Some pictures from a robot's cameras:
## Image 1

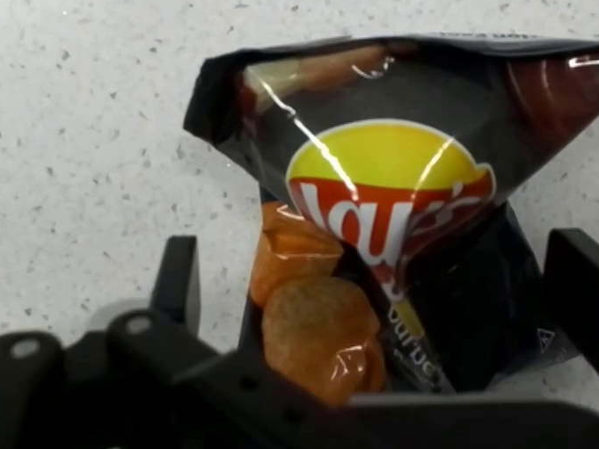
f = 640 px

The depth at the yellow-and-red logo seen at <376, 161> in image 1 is 15.6 cm.
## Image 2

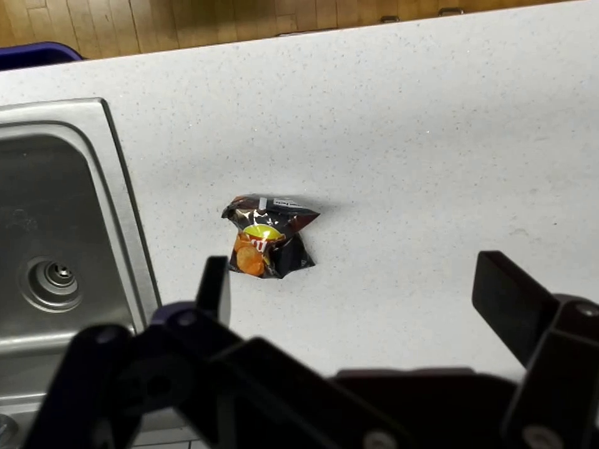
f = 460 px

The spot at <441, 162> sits 61.1 cm from the camera.
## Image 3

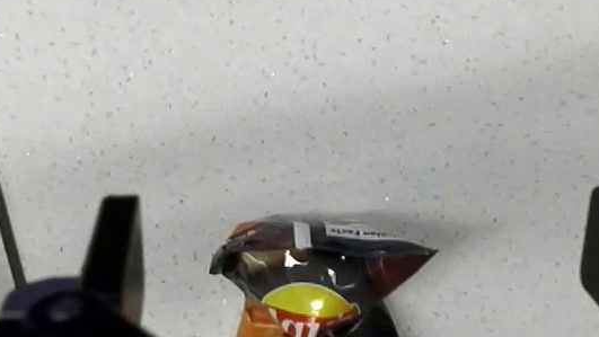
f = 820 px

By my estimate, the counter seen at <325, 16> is 47.0 cm from the camera.
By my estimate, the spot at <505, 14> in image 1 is 22.1 cm from the camera.
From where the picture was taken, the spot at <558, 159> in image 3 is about 51.1 cm away.
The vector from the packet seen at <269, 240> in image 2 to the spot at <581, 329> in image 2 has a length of 45.5 cm.
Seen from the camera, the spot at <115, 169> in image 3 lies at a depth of 48.2 cm.
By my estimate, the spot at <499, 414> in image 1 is 9.4 cm from the camera.
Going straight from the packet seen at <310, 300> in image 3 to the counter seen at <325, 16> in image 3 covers 15.9 cm.
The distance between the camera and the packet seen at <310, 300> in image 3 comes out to 43.8 cm.
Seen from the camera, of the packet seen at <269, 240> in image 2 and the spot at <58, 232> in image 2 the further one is the spot at <58, 232> in image 2.
